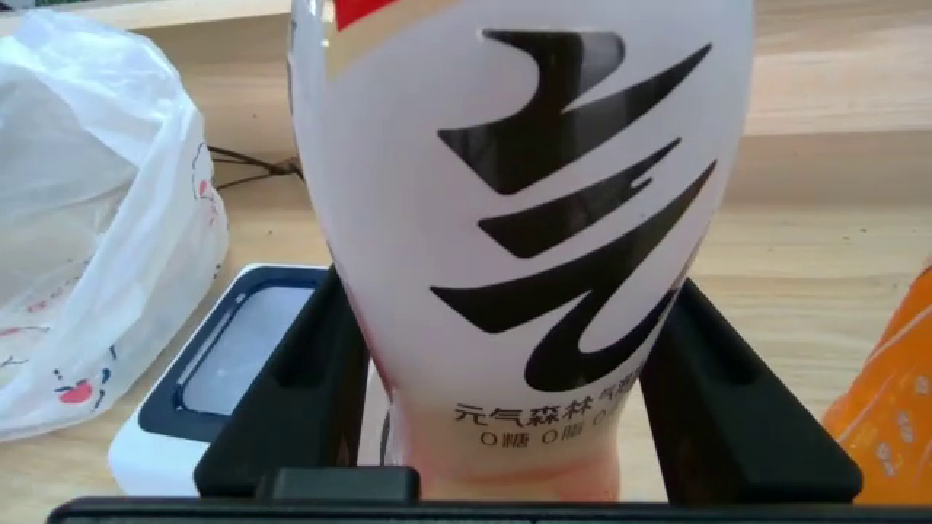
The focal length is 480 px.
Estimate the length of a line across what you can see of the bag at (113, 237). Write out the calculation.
Real size ≈ 24.2 cm
Opposite edges: (113, 29), (113, 403)
Apparent size = 403 − 29 = 374 px
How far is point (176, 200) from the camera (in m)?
0.285
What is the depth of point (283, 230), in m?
0.429
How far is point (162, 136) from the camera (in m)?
0.280
